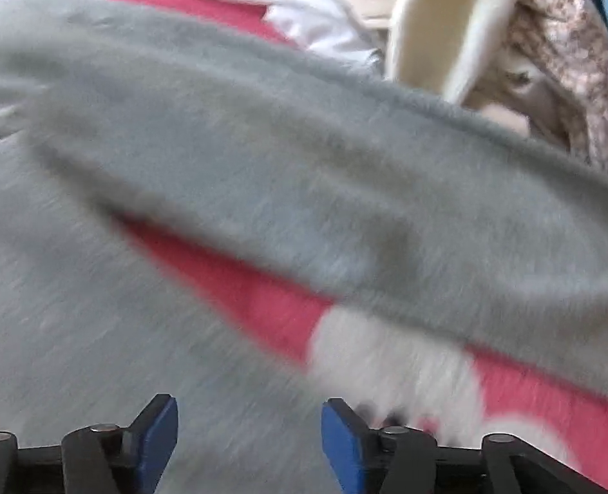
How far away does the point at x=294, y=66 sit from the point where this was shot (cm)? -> 36.2cm.
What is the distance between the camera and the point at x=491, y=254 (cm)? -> 30.3cm.
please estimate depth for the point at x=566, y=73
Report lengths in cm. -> 31.2cm.
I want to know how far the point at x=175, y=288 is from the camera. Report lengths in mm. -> 238mm.
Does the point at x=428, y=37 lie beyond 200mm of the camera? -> Yes.
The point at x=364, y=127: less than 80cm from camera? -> Yes.
